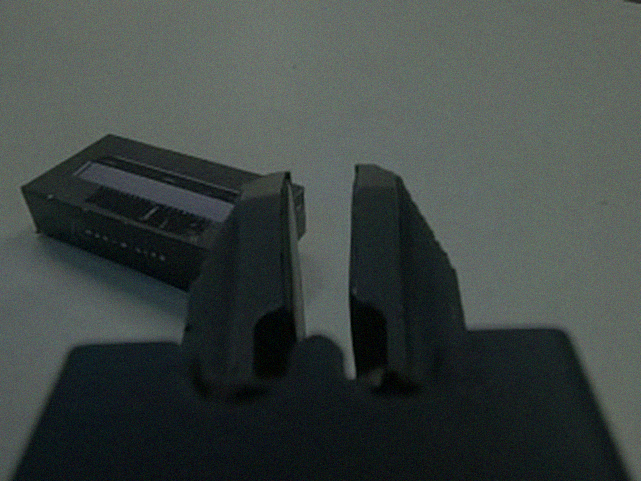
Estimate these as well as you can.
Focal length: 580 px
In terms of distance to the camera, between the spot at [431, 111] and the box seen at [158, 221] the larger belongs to the spot at [431, 111].
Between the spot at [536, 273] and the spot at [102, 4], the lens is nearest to the spot at [536, 273].
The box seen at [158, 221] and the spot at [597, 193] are 23.5 cm apart.
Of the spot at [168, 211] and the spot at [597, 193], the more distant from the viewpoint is the spot at [597, 193].
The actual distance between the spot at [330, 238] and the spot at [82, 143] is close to 15.6 cm.
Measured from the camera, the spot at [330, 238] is 27.2 cm away.
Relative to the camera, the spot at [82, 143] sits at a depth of 32.3 cm.
